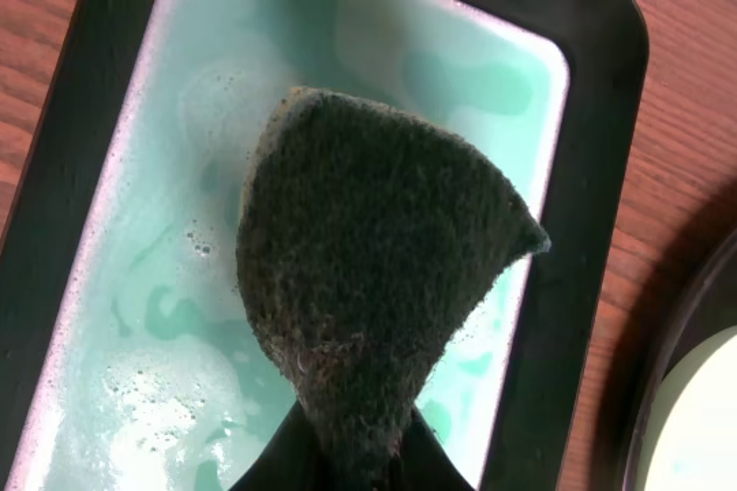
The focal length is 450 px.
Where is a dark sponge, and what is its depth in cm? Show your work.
Location: (385, 229)
Edge pixels: (275, 365), (446, 131)
Size in the image = √((446 - 275)² + (365 - 131)²) = 290 px
Real size ≈ 4.9 cm
Depth = focal length × real size / size in the image = 450 × 4.9 / 290 = 7.6 cm
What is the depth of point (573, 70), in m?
0.196
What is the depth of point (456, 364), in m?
0.187
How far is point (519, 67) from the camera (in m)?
0.193
